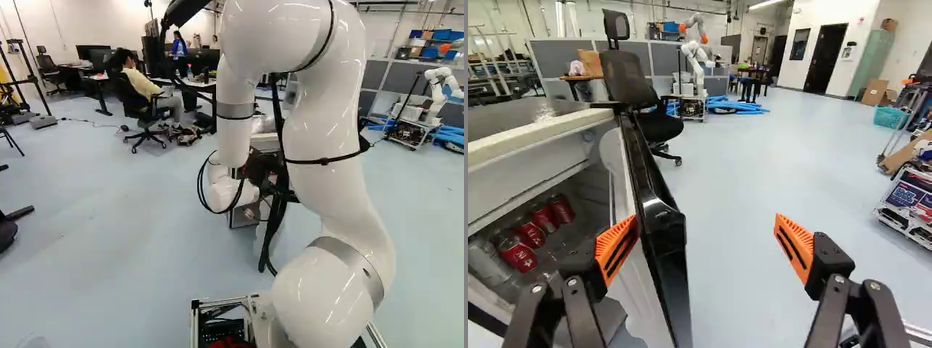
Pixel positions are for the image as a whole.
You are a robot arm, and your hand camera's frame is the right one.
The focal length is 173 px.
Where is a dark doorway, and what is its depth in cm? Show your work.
Position in the image: (823, 58)
Edge pixels: (813, 53), (836, 60)
Size in pixels = sqrt((836 - 813)^2 + (60 - 53)^2) = 24 px
Real size: about 80.9 cm
Depth = focal length * real size / size in pixels = 173 * 80.9 / 24 = 583.2 cm
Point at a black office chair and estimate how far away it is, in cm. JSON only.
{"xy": [635, 86], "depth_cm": 152.0}
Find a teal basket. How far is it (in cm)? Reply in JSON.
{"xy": [890, 116], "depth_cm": 314.4}
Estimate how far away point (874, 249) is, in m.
1.042
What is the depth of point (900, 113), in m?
3.029
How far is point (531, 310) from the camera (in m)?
0.087
